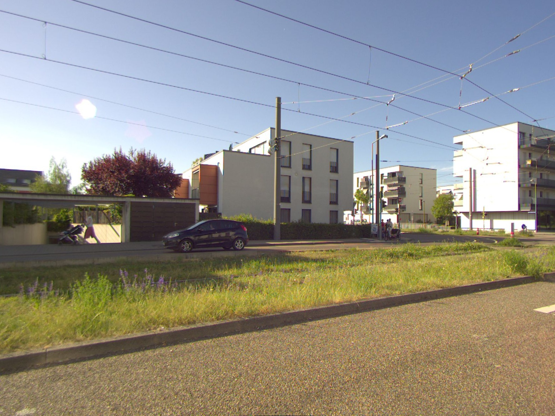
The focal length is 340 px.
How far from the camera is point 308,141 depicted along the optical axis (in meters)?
31.4

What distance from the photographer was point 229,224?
1732cm

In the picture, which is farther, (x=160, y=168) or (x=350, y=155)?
(x=350, y=155)

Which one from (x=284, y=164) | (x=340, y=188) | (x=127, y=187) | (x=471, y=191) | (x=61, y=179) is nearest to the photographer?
(x=127, y=187)

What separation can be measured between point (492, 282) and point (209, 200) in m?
22.8

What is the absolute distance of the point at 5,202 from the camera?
22.5 m

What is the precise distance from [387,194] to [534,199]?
89.6ft

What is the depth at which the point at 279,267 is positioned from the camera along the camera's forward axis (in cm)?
1008

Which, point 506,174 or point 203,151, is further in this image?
point 506,174

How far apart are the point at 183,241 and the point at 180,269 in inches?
215

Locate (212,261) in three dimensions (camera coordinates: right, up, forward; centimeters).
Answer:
(-202, -162, 1069)

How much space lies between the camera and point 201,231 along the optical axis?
15300mm

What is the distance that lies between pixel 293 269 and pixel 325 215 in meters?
23.0

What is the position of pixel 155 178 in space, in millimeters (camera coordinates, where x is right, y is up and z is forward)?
(-9620, 2217, 27088)

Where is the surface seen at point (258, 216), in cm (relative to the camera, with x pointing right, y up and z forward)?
(-159, -68, 2847)

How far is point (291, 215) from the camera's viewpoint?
30.2 meters

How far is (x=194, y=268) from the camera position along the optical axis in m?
9.41

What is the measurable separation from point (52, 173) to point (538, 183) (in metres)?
73.9

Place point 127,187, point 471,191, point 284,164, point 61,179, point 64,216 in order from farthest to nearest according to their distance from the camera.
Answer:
1. point 471,191
2. point 61,179
3. point 64,216
4. point 284,164
5. point 127,187

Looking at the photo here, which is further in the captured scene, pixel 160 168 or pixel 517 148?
pixel 517 148

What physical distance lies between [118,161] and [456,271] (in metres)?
26.0

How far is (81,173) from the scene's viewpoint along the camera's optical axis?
3177 cm

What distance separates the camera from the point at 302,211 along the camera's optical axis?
102ft
